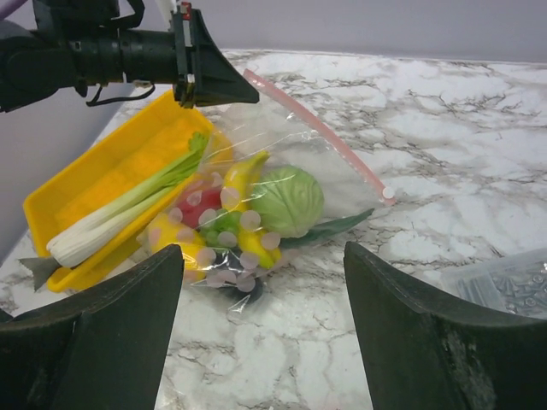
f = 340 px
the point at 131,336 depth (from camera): 9.5 cm
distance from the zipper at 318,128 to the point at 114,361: 36.5 cm
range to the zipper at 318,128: 41.1 cm
